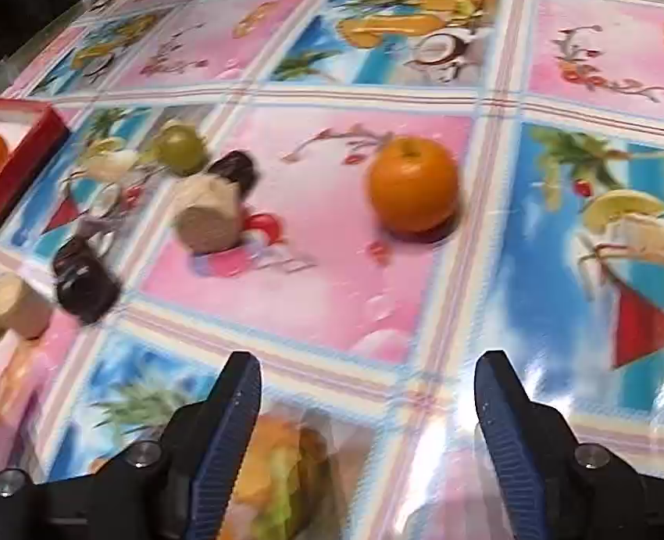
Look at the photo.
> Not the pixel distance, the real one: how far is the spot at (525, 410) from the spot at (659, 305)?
roughly 9.2 cm
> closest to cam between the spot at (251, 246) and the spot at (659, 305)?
the spot at (659, 305)
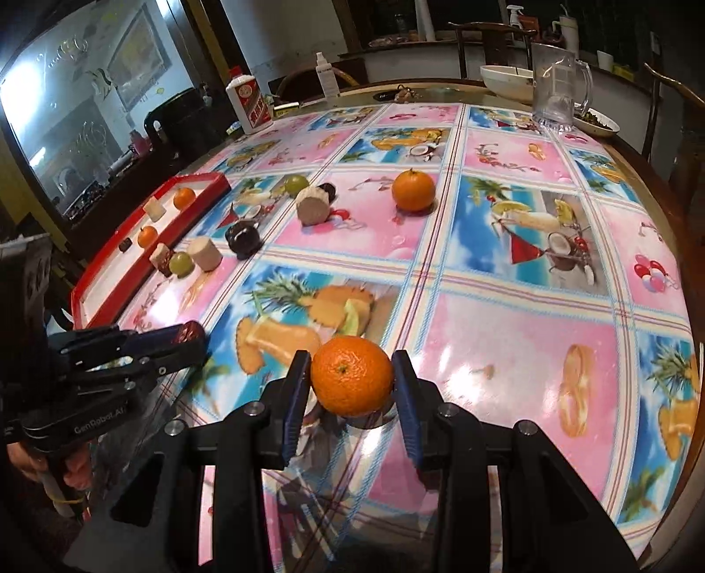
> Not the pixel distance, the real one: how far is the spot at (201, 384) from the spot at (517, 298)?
roughly 21.7 cm
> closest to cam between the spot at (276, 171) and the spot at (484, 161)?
the spot at (484, 161)
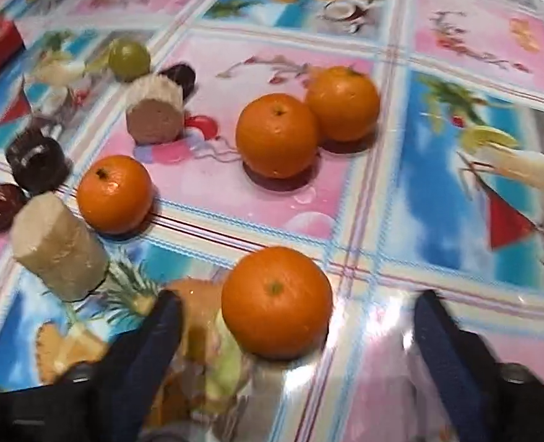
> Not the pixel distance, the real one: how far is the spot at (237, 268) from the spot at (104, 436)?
roughly 6.8 cm
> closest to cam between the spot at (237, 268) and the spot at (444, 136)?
the spot at (237, 268)
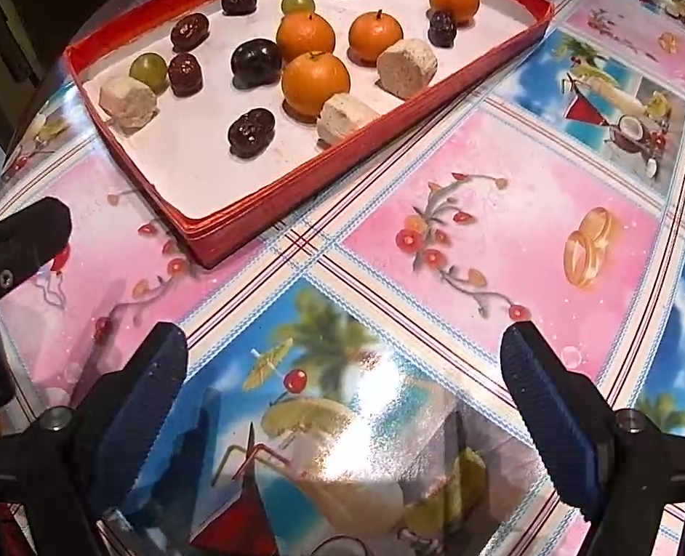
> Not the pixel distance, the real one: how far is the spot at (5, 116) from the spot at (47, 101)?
roughly 120.9 cm
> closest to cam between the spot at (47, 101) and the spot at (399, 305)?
the spot at (399, 305)
